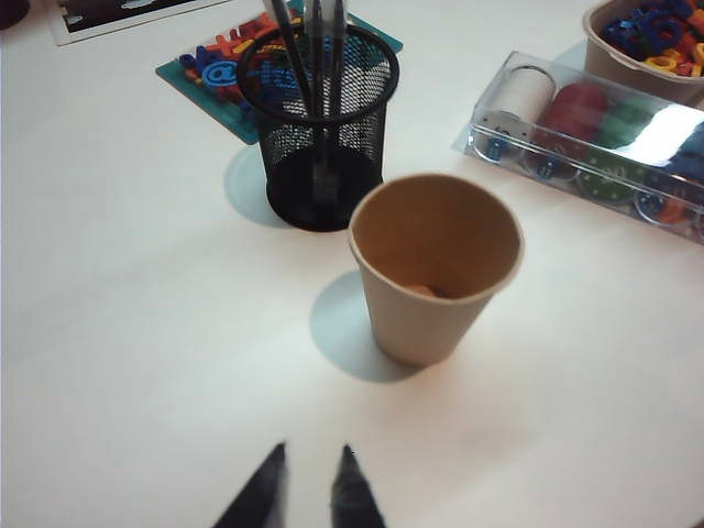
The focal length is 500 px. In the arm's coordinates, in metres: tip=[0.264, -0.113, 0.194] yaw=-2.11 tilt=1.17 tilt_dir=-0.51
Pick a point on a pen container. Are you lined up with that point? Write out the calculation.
Pen container: pixel (320, 132)
Where the gripper would land if it went straight down: below the picture
Gap right in the picture: about -0.020 m
Gap up in the picture: about 0.190 m
Picture right, in the arm's axes = (cos(yaw), sin(yaw)) = (cos(-2.11), sin(-2.11)) = (-0.513, -0.858)
Picture up, in the arm's axes = (-sin(yaw), cos(yaw)) = (0.858, -0.513)
Move = gap right * picture right + gap up * picture up = -0.020 * (-0.513, -0.858) + 0.190 * (0.858, -0.513) = (0.173, -0.080) m
New position = tip + move = (0.264, -0.113) + (0.173, -0.080) = (0.437, -0.193) m
Length of the move = sqrt(0.173^2 + (-0.080)^2) = 0.191 m
Lined up (within 0.02 m)? 0.191 >= 0.02, so no
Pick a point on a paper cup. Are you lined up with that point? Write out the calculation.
Paper cup: pixel (435, 270)
Where the gripper would land if it went straight down: below the picture
Gap right in the picture: about 0.042 m
Gap up in the picture: about 0.151 m
Picture right, in the arm's axes = (cos(yaw), sin(yaw)) = (cos(-2.11), sin(-2.11)) = (-0.513, -0.858)
Picture up, in the arm's axes = (-sin(yaw), cos(yaw)) = (0.858, -0.513)
Move = gap right * picture right + gap up * picture up = 0.042 * (-0.513, -0.858) + 0.151 * (0.858, -0.513) = (0.108, -0.113) m
New position = tip + move = (0.264, -0.113) + (0.108, -0.113) = (0.372, -0.226) m
Length of the move = sqrt(0.108^2 + (-0.113)^2) = 0.156 m
Lined up (within 0.02 m)? 0.156 >= 0.02, so no
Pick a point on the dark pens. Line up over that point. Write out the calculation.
Dark pens: pixel (316, 66)
Where the gripper would land if it went straight down: below the picture
Gap right in the picture: about -0.027 m
Gap up in the picture: about 0.250 m
Picture right, in the arm's axes = (cos(yaw), sin(yaw)) = (cos(-2.11), sin(-2.11)) = (-0.513, -0.858)
Picture up, in the arm's axes = (-sin(yaw), cos(yaw)) = (0.858, -0.513)
Move = gap right * picture right + gap up * picture up = -0.027 * (-0.513, -0.858) + 0.250 * (0.858, -0.513) = (0.228, -0.105) m
New position = tip + move = (0.264, -0.113) + (0.228, -0.105) = (0.492, -0.218) m
Length of the move = sqrt(0.228^2 + (-0.105)^2) = 0.251 m
Lined up to begin with (within 0.02 m)? 0.251 >= 0.02, so no
